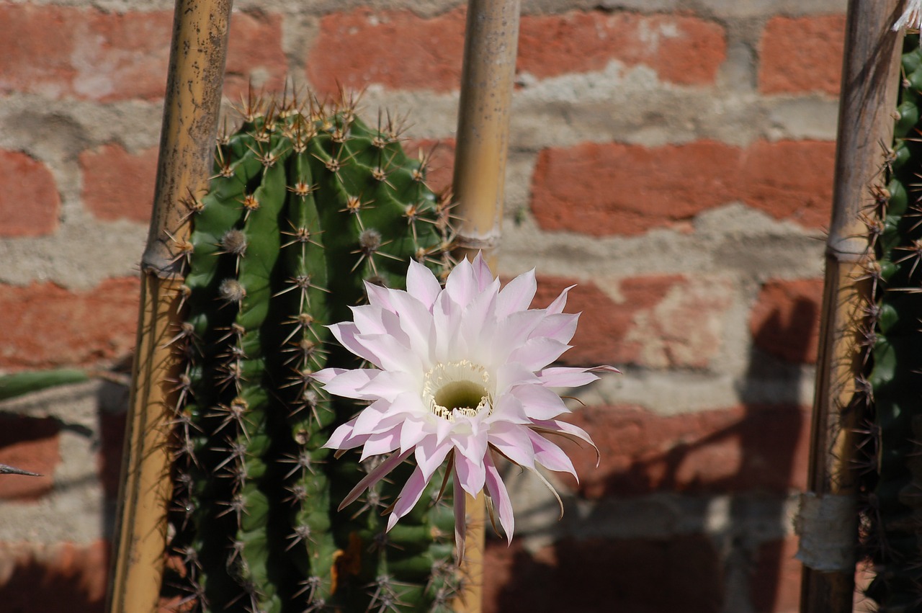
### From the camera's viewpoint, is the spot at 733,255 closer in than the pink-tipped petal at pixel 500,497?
No

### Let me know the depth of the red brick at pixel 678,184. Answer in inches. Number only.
30.8

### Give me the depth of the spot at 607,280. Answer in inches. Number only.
30.9

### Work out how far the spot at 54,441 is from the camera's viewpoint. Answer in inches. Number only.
29.6

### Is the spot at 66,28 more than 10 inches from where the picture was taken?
Yes

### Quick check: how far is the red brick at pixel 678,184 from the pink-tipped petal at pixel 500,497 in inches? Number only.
14.0

